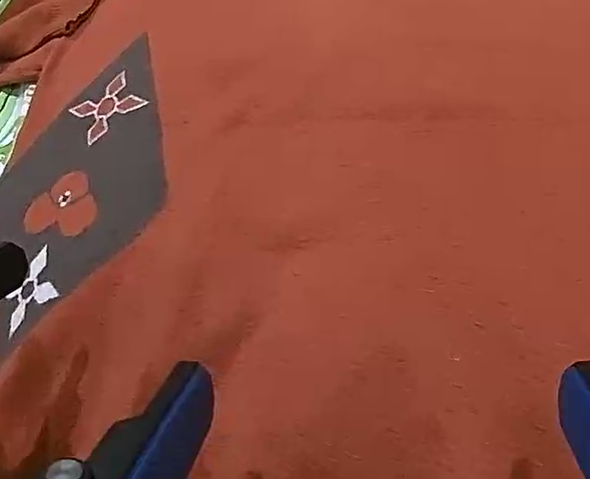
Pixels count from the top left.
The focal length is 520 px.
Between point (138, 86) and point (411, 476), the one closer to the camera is point (411, 476).
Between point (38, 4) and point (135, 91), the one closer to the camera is point (135, 91).
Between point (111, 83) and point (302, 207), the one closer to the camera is point (302, 207).
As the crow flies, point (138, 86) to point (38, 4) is 222 mm.
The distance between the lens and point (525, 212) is 171 mm.
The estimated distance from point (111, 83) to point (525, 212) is 265 mm.
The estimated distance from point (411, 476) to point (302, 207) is 112 mm.
